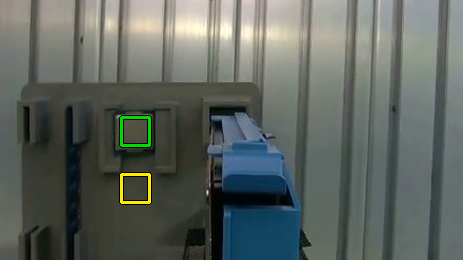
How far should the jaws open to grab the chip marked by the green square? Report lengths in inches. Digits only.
1.2
